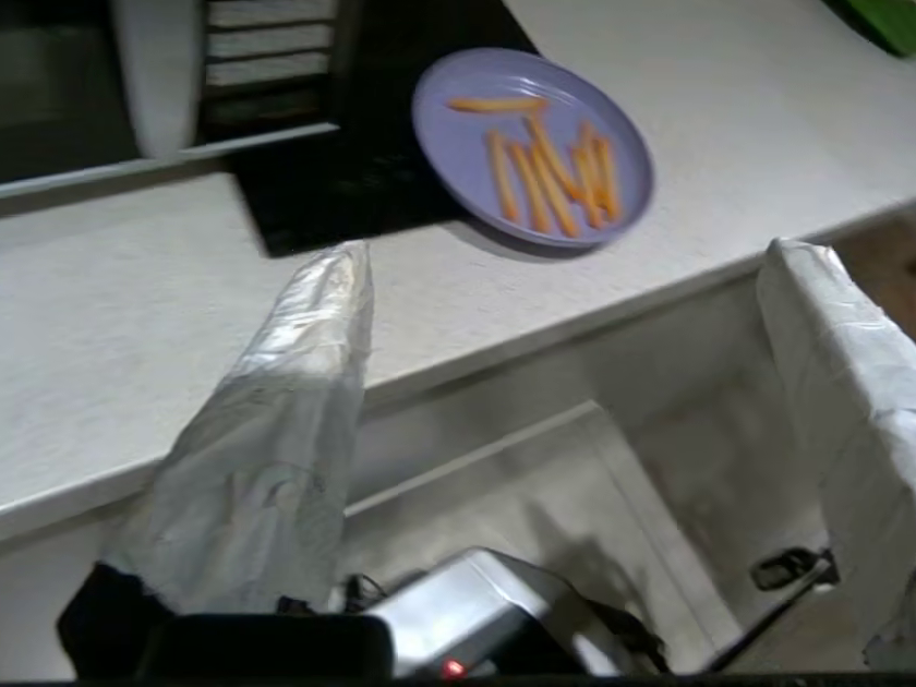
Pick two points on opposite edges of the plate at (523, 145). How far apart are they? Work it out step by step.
True span ≈ 19.6 cm
Edge pixels: (415, 86), (644, 211)
Span in the image = √((644 − 415)² + (211 − 86)²) = 261 px
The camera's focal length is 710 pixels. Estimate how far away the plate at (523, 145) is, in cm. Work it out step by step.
Distance from the camera = focal length × true span ÷ span in the image = 710 × 19.6 ÷ 261 = 53.3 cm
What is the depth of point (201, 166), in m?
0.45
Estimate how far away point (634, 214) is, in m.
0.54
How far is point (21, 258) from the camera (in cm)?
37.5
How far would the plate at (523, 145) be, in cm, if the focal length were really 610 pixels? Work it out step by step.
Distance from the camera = focal length × true span ÷ span in the image = 610 × 19.6 ÷ 261 = 45.8 cm
